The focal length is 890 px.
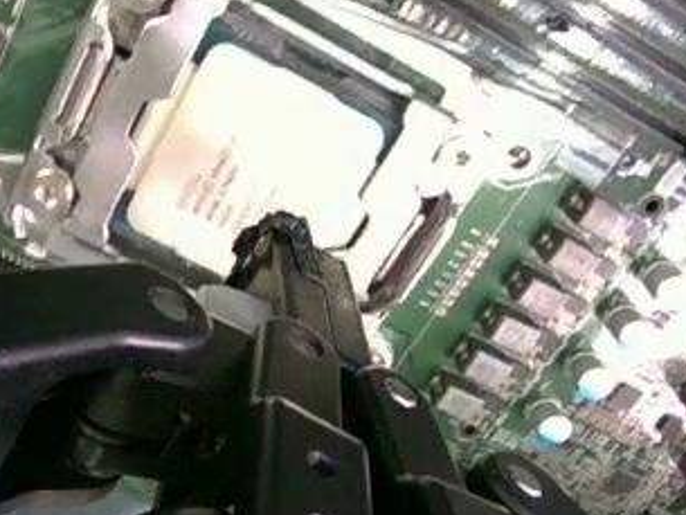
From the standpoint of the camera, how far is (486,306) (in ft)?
0.681

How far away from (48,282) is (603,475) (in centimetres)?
17.2

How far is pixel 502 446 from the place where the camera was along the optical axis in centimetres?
22.5

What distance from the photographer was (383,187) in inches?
7.31

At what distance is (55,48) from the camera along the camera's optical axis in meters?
0.174

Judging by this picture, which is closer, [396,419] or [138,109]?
[396,419]

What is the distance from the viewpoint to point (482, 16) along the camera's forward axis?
17.9 centimetres

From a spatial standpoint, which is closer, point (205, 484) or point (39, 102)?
point (205, 484)

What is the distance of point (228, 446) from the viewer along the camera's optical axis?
10.4 cm

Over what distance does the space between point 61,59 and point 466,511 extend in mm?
122

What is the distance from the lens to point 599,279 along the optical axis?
8.12 inches

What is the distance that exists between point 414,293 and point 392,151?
3.7 cm

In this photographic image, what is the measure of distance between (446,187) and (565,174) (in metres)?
0.026

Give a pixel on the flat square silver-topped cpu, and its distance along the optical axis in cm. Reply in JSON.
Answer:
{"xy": [255, 142], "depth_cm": 17.7}

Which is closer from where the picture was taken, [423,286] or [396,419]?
[396,419]

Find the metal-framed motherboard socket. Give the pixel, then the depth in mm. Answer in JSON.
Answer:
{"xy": [104, 102], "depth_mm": 173}

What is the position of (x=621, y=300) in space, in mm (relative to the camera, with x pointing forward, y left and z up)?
(210, -62, -10)

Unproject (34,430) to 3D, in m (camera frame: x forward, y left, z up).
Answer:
(0.107, 0.039, -0.022)

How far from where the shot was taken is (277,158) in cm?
17.9
